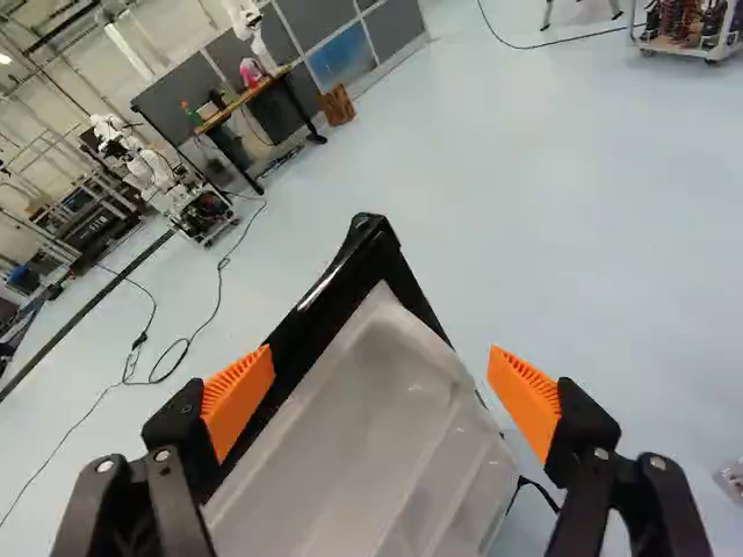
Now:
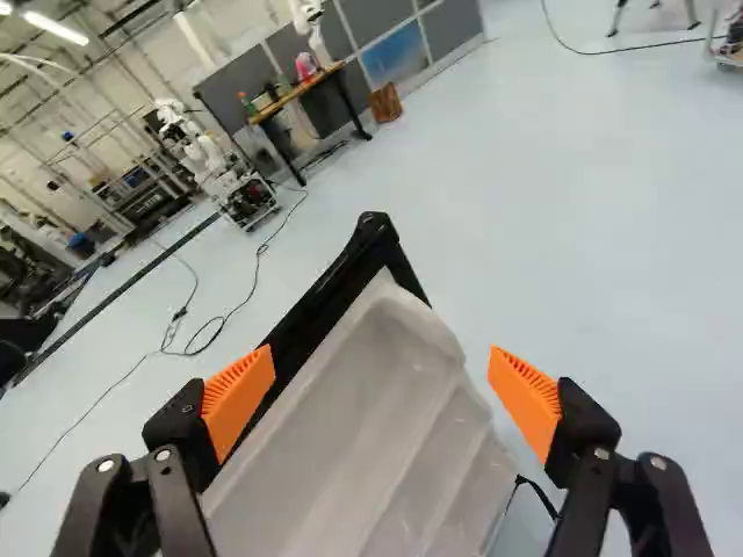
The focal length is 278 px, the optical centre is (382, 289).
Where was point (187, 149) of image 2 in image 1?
[130, 165]
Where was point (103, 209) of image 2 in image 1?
[44, 238]
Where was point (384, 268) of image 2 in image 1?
moved
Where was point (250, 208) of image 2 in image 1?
[205, 221]
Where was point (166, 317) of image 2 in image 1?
[125, 345]
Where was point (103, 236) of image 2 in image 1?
[47, 267]
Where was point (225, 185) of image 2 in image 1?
[176, 199]
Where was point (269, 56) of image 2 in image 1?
[211, 63]
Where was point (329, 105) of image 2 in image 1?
[279, 110]
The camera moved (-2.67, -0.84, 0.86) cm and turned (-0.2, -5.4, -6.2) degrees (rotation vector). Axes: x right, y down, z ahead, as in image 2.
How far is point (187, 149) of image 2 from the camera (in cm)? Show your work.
Match in image 1: (130, 165)
Lens distortion: small
With the camera's turn undone = (130, 165) rotated by (0.2, 5.4, 6.2) degrees = (187, 150)
Parallax in y = 150 - 149 = 1 px, too small to triangulate
Estimated depth ≈ 231.9 cm
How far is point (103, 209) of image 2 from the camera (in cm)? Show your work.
Match in image 1: (44, 238)
Lens distortion: too large to triangulate
Estimated depth ≈ 465.7 cm
